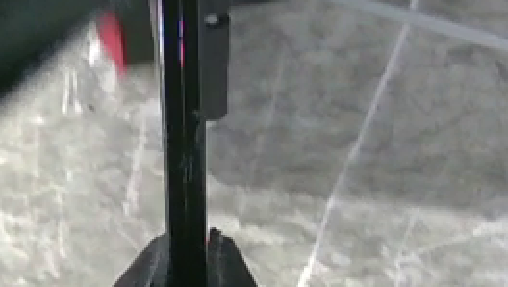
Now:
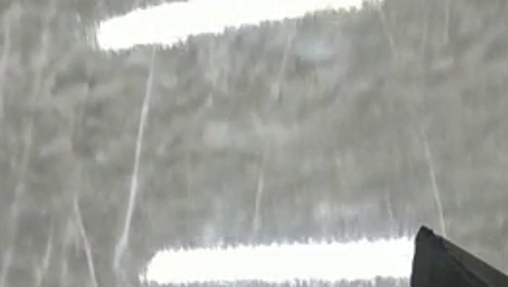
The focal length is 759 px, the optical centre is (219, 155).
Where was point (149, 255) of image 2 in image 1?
out of view
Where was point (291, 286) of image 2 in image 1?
out of view
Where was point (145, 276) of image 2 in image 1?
out of view
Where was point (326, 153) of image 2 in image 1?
out of view
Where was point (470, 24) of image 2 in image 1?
out of view
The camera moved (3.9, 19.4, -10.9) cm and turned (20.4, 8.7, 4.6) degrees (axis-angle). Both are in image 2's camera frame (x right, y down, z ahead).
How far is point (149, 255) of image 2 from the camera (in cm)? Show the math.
In image 1: out of view, so can't triangulate
Depth ≈ 42.6 cm
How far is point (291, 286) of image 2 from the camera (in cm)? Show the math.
In image 1: out of view, so can't triangulate
Depth ≈ 38.8 cm
